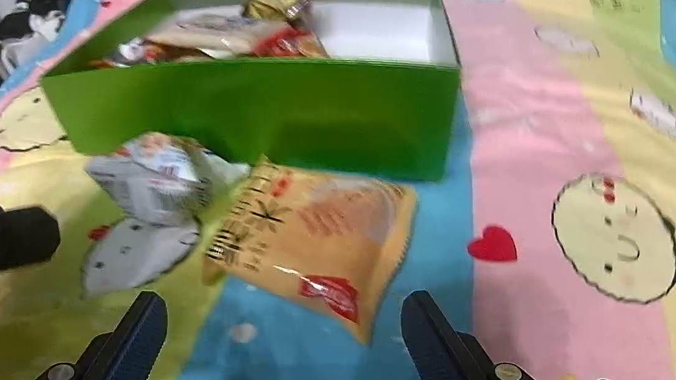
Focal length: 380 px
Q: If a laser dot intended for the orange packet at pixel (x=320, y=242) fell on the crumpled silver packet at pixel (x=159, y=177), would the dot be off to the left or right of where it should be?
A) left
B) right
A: A) left
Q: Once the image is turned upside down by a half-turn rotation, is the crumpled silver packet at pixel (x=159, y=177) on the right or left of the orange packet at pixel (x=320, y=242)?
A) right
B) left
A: A) right
